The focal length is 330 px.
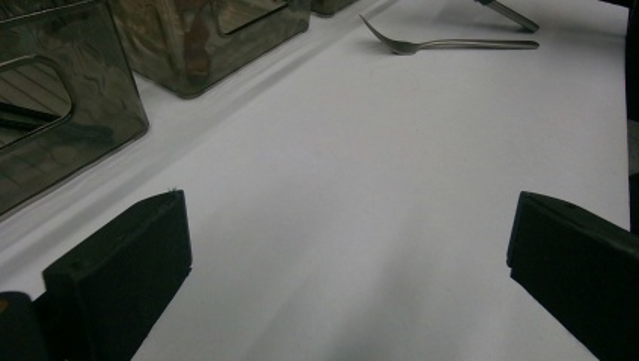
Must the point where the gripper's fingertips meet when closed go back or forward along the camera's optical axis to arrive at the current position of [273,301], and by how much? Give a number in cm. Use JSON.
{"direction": "forward", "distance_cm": 2.4}

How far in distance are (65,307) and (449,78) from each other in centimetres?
28.1

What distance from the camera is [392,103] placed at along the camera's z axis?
237 millimetres

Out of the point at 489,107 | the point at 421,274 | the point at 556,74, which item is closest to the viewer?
the point at 421,274

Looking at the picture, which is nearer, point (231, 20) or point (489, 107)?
point (231, 20)

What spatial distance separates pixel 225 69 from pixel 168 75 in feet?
0.128

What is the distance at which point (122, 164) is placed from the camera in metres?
0.179

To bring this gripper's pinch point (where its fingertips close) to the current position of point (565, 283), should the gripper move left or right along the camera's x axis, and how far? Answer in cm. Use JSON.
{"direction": "right", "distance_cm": 4.3}

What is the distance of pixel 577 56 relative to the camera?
0.315 metres

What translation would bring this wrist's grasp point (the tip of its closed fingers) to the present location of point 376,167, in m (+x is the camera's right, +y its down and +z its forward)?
(0.023, -0.014, 0.081)

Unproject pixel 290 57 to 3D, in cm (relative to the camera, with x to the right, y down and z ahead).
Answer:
(-2.3, -10.0, 26.6)

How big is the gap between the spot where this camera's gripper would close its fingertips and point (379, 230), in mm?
59

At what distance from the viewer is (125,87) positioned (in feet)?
0.567

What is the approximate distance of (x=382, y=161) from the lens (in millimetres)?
196

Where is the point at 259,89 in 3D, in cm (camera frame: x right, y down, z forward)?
(-4.2, -6.5, 23.4)

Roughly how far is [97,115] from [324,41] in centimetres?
19.4

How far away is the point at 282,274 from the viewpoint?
145 millimetres

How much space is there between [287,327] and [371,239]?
0.187 feet

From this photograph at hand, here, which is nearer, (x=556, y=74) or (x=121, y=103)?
(x=121, y=103)

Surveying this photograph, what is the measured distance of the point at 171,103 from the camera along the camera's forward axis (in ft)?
0.713

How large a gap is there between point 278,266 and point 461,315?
0.082 m

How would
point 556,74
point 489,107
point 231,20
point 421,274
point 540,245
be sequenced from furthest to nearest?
point 556,74 → point 489,107 → point 231,20 → point 421,274 → point 540,245

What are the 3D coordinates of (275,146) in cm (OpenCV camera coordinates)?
(-2.6, -2.0, 19.8)

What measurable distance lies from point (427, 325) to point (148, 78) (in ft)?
0.767

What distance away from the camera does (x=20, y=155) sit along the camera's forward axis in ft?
0.473

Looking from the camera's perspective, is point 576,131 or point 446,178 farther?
point 576,131

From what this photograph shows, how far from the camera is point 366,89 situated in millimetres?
246
